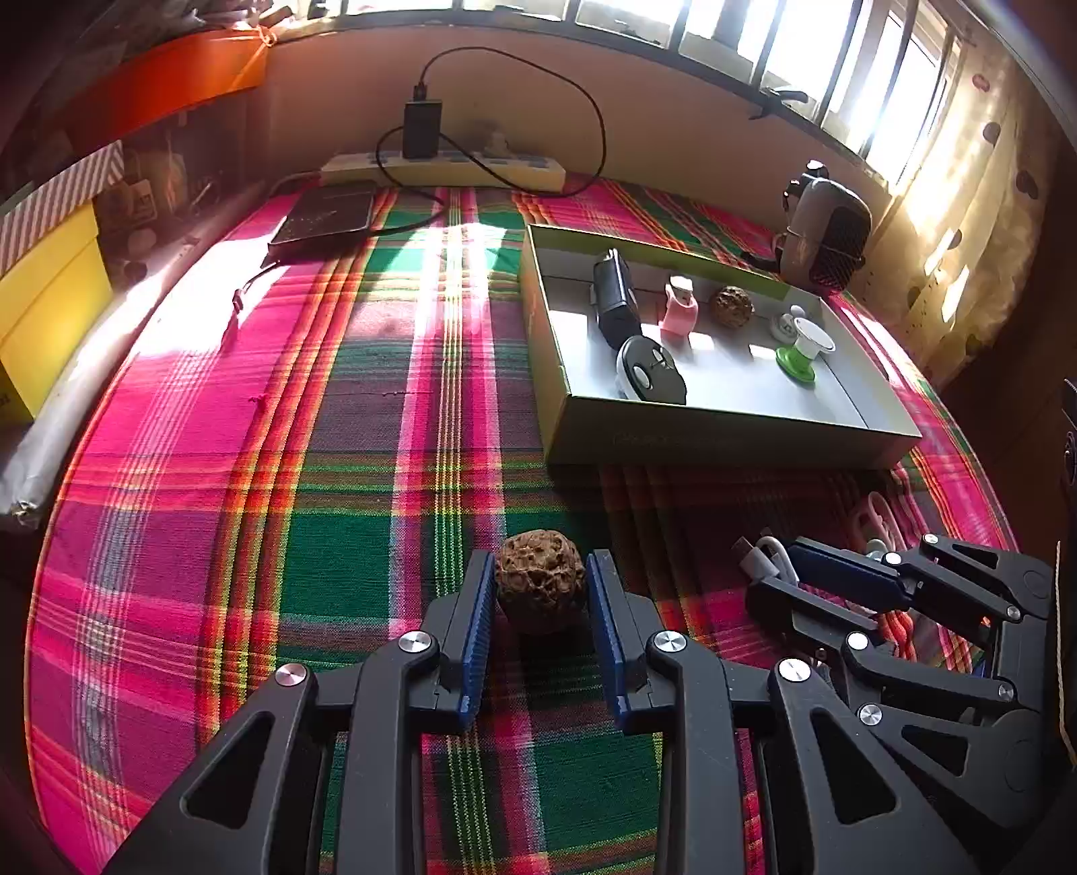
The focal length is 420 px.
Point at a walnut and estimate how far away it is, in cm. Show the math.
Position in the image: (536, 566)
Endpoints: (533, 530), (548, 633)
Span in the image = sqrt((548 - 533)**2 + (633 - 530)**2) = 104 px
Actual span ~ 2.9 cm
Distance = focal length * actual span / span in the image = 420 * 2.9 / 104 = 11.7 cm
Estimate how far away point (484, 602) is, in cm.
9.6
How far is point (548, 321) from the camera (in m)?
0.16
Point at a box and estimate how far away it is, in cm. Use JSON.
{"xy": [746, 414], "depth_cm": 14.2}
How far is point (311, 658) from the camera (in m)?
0.10
